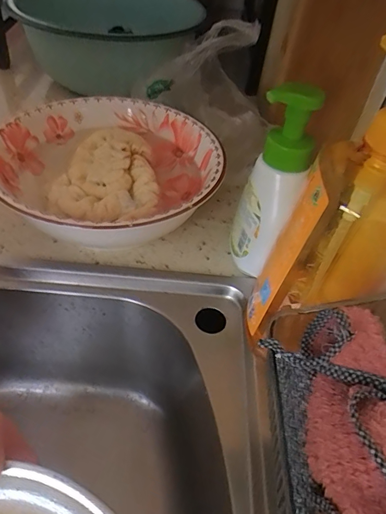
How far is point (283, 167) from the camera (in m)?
0.36
